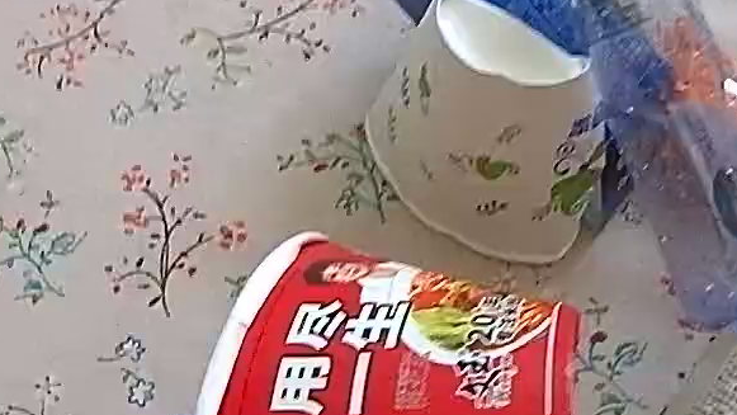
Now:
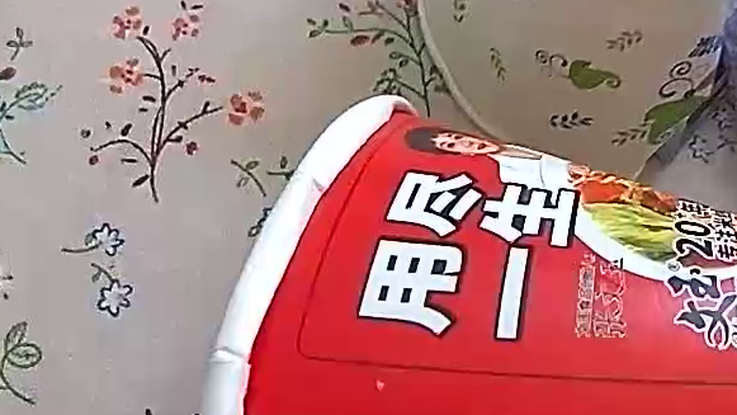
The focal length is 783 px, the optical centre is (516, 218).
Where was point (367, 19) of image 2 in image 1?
[325, 149]
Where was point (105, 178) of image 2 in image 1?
[127, 301]
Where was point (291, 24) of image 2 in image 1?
[263, 163]
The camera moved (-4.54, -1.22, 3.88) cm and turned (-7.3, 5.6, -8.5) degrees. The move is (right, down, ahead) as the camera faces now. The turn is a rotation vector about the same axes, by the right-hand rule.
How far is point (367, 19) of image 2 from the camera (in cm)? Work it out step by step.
Same point in image 1: (325, 149)
Lens distortion: small
Without the rotation = (325, 149) rotated by (7.3, -5.6, 8.5) degrees = (257, 8)
Shift in x = 257 - 367 = -110 px
Pixels from centre = 257 - 516 = -259 px
Depth = (focal length · move right - pixels from centre · move ahead) / shift = (783 · (-4.54) - (-259) · 3.88) / (-110) = (-3554.82 - (-1004.92)) / (-110) = -2549.9 / (-110) = 23.2 cm
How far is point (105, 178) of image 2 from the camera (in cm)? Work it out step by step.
Same point in image 1: (127, 301)
Lens distortion: too large to triangulate
Depth by eye ≈ 18.6 cm
